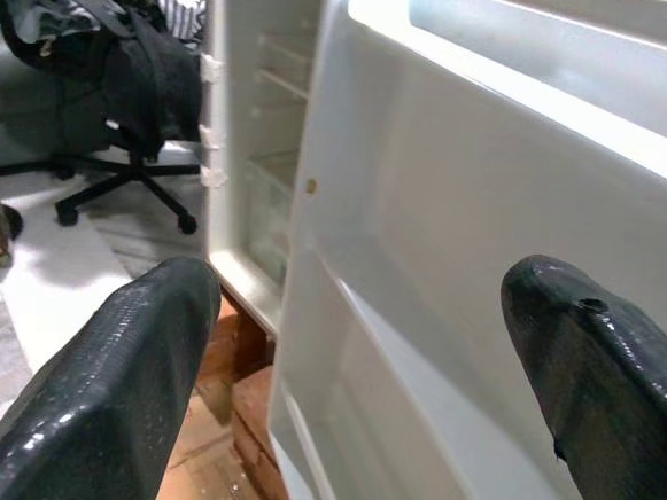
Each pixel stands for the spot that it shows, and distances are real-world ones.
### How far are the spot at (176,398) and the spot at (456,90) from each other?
22.8 cm

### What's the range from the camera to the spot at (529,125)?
21.4 cm

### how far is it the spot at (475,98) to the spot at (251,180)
72.6 cm

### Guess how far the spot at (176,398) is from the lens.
8.0 cm

